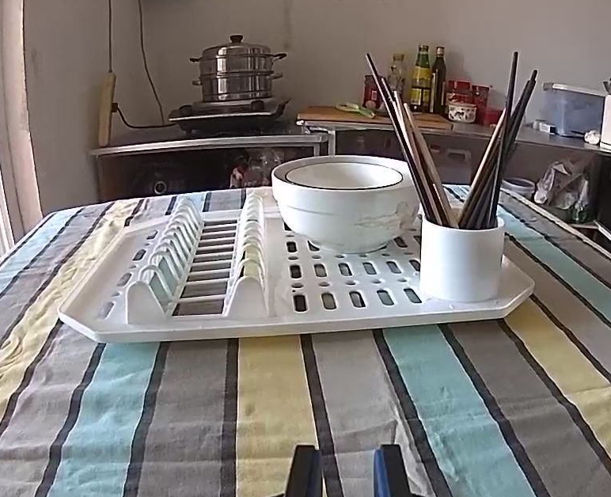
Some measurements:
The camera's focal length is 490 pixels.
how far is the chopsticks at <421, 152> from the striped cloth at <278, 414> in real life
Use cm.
25.5 centimeters
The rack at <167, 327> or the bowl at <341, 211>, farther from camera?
the bowl
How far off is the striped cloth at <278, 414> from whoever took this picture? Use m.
0.266 meters
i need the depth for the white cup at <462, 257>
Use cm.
35.7 centimeters
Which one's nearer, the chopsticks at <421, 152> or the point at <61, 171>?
the chopsticks at <421, 152>
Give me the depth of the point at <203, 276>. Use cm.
43.7 centimeters
